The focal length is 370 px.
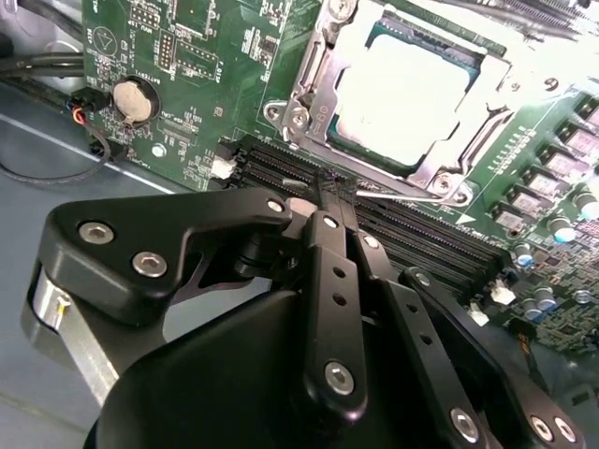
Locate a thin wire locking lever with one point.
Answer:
[385,195]

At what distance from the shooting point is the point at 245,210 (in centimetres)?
10.3

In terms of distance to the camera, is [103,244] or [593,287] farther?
[593,287]

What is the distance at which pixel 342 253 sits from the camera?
0.351ft

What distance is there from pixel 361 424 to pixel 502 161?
133 mm

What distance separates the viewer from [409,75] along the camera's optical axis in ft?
0.454

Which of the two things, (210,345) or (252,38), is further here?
(252,38)

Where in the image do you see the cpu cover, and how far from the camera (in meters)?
(317, 82), 0.150 meters

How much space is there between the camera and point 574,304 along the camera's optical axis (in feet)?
0.619

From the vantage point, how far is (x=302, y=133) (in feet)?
0.544

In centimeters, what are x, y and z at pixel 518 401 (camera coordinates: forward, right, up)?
(7.9, 4.8, -3.9)

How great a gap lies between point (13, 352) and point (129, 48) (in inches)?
5.23

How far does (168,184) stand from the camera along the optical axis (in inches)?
8.12

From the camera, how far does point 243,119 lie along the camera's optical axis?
174 millimetres

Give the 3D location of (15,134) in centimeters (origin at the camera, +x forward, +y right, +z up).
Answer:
(19.6, -15.1, 4.7)

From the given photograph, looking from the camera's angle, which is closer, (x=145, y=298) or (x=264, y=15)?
(x=145, y=298)

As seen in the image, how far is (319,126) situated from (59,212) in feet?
0.366

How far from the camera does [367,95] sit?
0.482 ft
